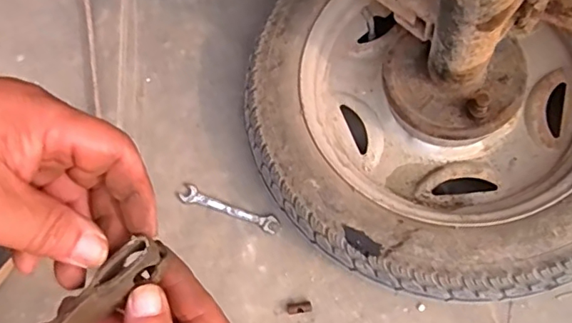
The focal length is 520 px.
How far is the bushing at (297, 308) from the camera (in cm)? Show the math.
Edge pixels: (286, 309), (312, 305)
Physical span parallel to the image plane ≈ 2.8 cm
Apparent span = √((312 - 286)² + (309 - 305)²) = 26 px
Depth = focal length · physical span / apparent span = 520 · 2.8 / 26 = 56.0 cm
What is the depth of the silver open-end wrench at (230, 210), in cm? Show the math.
Edge pixels: (177, 191), (278, 230)
Physical span parallel to the image plane ≈ 12.4 cm
Apparent span = √((278 - 177)² + (230 - 191)²) = 108 px
Depth = focal length · physical span / apparent span = 520 · 12.4 / 108 = 59.7 cm
